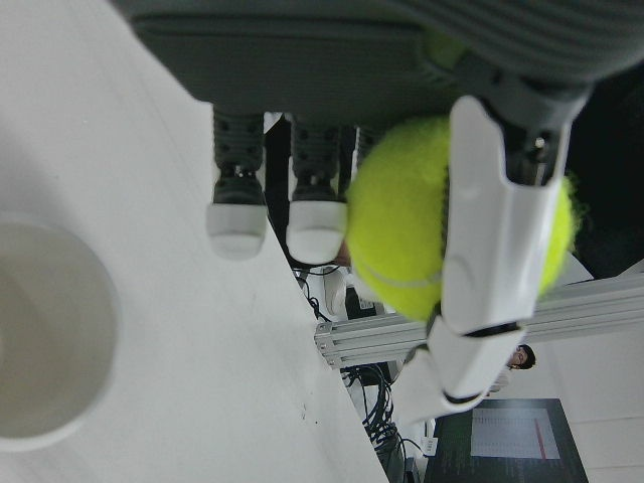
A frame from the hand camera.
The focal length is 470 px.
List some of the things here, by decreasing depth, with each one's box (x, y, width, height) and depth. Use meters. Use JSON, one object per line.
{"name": "black monitor", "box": [425, 399, 163, 84], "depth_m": 1.091}
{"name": "white cup", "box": [0, 212, 120, 239], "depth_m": 0.235}

